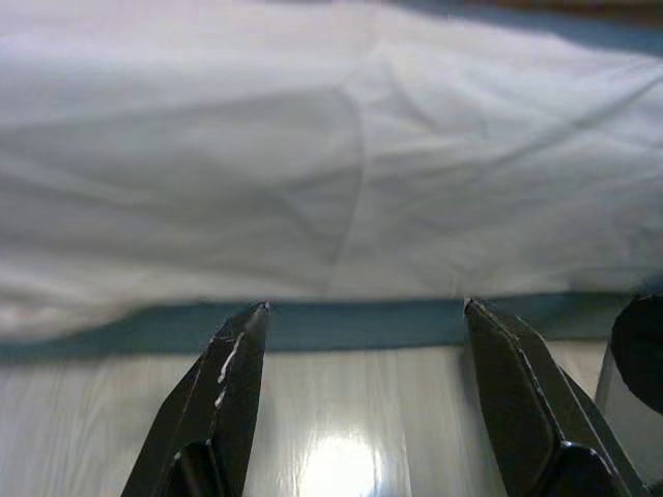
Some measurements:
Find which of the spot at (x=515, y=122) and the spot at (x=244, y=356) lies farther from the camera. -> The spot at (x=515, y=122).
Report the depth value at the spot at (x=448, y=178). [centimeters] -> 21.2 centimetres.
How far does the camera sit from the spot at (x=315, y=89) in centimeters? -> 18.0 centimetres.
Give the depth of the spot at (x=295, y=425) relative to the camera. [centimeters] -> 51.5 centimetres.
